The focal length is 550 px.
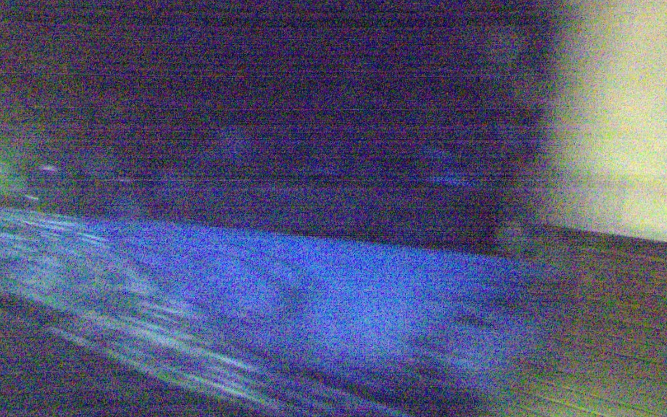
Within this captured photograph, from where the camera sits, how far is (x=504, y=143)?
13.5 meters

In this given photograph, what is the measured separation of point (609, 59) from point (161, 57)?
13.8 meters

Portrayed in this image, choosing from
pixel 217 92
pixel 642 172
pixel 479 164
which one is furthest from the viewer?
pixel 217 92

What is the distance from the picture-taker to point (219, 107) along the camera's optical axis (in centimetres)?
1621

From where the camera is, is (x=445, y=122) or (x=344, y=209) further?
(x=445, y=122)

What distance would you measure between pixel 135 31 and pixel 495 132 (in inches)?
474

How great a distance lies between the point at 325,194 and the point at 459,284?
5644 mm

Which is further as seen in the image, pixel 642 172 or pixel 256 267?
pixel 256 267

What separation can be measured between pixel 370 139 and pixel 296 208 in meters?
2.48

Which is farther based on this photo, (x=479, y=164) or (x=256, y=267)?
(x=479, y=164)

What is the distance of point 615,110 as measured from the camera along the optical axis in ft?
11.1

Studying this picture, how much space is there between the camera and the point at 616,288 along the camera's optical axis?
7.27ft

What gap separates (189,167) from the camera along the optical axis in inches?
549

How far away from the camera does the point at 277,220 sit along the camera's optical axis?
44.8ft

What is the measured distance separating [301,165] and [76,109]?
19.2 feet

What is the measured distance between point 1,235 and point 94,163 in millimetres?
5459

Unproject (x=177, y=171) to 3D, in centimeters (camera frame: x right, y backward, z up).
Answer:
(-398, -1405, 91)

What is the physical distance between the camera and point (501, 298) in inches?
308

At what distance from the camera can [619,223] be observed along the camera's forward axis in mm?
3353

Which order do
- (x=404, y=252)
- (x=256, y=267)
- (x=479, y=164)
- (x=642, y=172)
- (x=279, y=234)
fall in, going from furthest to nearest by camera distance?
(x=479, y=164) > (x=279, y=234) > (x=404, y=252) > (x=256, y=267) > (x=642, y=172)

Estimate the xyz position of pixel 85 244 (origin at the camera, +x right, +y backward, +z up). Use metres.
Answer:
(-3.94, -8.79, -0.54)

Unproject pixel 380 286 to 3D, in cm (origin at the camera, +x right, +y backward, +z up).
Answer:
(67, -784, -105)

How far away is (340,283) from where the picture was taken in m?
7.75
